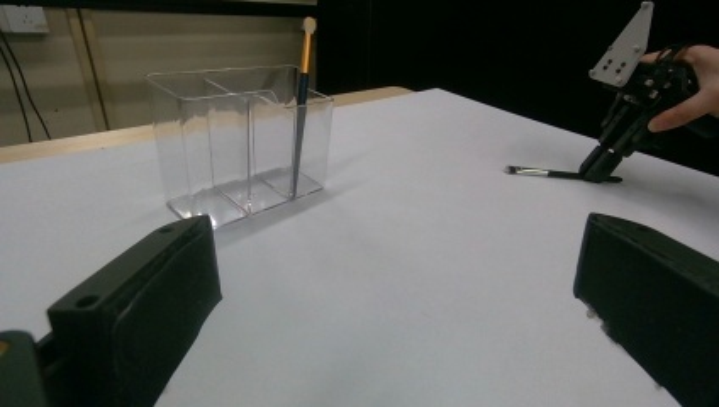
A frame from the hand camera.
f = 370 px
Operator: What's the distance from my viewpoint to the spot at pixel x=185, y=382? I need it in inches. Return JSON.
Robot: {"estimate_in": 7.0}
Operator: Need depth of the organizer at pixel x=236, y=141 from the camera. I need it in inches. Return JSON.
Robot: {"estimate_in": 10.1}
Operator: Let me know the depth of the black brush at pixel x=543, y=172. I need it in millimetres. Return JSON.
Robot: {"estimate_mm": 446}
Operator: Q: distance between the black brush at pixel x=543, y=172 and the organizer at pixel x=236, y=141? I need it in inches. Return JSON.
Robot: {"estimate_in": 14.3}
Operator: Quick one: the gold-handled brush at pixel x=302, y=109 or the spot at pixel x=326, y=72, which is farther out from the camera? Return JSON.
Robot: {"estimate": "spot at pixel x=326, y=72"}
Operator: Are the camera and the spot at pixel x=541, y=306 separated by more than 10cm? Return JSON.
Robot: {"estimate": true}
